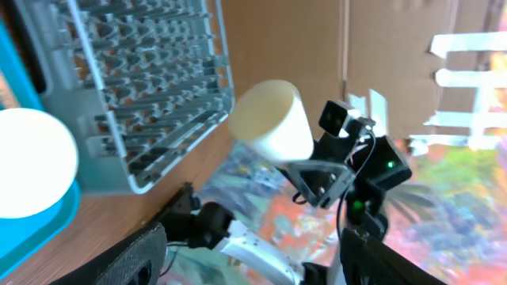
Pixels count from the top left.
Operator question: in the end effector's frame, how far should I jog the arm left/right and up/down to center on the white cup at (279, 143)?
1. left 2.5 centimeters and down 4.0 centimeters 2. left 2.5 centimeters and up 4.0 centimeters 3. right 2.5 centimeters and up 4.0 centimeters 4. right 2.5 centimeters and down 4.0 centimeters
4. right 2.5 centimeters and down 4.0 centimeters
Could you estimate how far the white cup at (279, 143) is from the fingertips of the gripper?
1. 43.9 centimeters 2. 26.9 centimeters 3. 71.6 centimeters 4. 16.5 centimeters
4. 16.5 centimeters
